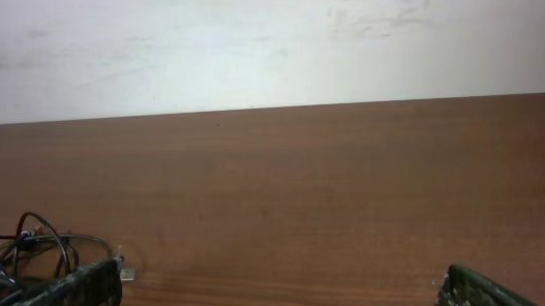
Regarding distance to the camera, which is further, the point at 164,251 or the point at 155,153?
the point at 155,153

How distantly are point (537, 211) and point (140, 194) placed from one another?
444mm

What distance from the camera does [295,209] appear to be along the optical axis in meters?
0.37

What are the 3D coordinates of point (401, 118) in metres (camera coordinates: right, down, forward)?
(0.203, -0.054, 0.520)

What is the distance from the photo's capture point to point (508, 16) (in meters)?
0.49

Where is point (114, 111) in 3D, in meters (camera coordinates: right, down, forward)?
(-0.320, -0.085, 0.690)

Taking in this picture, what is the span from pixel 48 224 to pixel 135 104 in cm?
33.6

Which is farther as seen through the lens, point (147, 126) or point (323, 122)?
point (147, 126)

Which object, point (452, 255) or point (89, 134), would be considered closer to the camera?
point (452, 255)

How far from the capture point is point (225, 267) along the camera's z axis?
313 mm

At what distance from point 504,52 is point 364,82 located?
0.22 metres

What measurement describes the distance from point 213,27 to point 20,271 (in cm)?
43.4

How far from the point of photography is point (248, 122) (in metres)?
0.58

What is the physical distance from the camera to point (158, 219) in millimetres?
388

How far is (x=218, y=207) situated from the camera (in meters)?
0.39

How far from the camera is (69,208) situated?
43.1cm

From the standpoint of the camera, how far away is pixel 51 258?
0.35 meters

